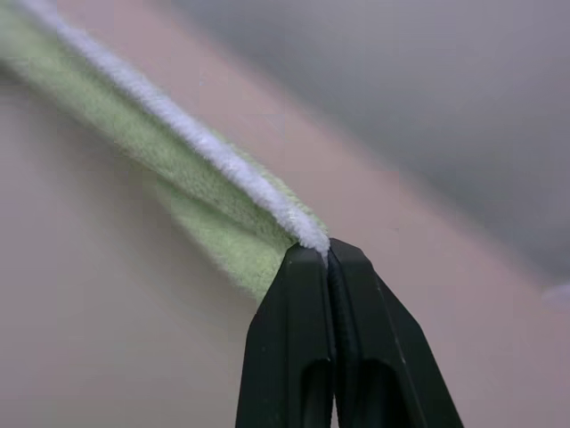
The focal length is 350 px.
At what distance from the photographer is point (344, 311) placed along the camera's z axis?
6.7 centimetres

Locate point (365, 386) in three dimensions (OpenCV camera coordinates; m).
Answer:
(0.015, 0.030, 0.061)

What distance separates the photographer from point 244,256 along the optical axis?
0.113 metres

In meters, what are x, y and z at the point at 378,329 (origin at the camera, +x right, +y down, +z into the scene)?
(0.018, 0.021, 0.063)

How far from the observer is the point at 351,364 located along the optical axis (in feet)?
0.198

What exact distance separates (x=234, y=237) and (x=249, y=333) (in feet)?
0.164

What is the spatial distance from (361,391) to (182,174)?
0.257 ft

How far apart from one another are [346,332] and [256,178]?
0.046 m

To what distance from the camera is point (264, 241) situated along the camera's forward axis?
102 millimetres

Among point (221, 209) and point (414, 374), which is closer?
point (414, 374)

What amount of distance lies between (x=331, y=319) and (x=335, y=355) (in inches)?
0.40

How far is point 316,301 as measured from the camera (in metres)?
0.067

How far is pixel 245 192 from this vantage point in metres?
0.094

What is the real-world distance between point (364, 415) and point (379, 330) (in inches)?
0.59

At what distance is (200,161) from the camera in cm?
9.9

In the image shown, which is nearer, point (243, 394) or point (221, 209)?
point (243, 394)

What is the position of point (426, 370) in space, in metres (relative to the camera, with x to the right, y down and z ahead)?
(0.025, 0.027, 0.059)

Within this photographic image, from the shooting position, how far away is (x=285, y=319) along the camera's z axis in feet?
0.213

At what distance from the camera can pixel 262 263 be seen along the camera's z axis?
10.7cm
